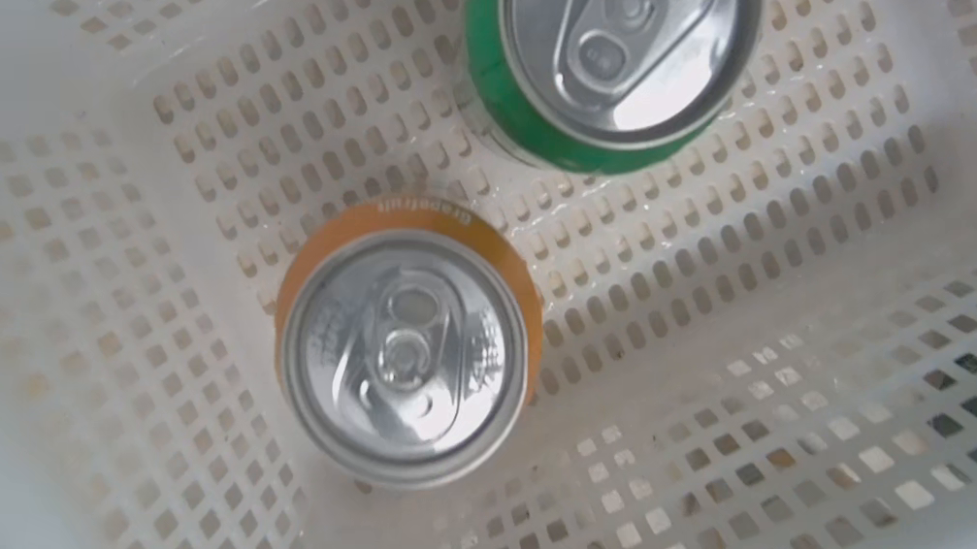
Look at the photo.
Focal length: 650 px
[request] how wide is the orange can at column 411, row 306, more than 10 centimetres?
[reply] No
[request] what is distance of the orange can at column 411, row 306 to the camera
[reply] 5.6 inches
